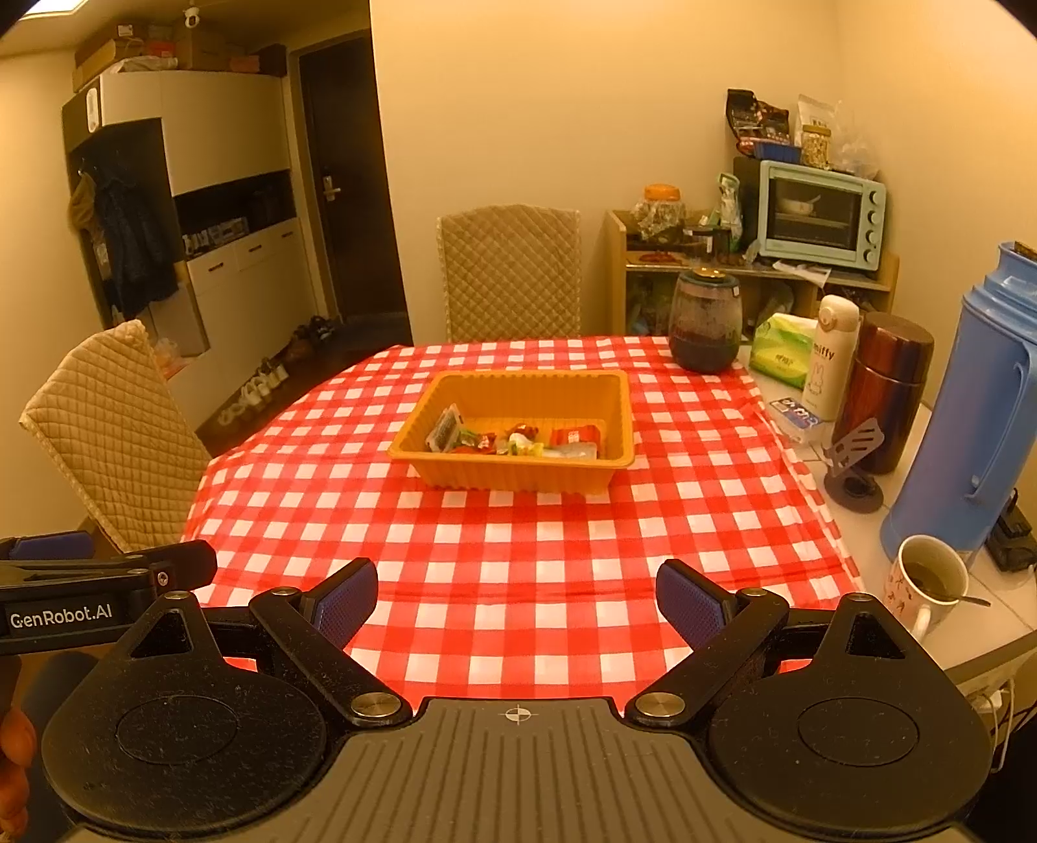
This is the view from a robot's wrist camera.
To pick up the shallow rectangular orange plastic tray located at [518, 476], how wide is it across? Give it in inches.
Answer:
10.8 in
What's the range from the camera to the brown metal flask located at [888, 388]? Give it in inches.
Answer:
18.6 in
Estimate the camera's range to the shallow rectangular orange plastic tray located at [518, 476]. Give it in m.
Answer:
0.543 m
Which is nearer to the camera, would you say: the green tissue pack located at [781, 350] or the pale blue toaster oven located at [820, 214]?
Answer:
The green tissue pack
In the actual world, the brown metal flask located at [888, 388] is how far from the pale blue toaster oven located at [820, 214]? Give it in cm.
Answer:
102.5 cm
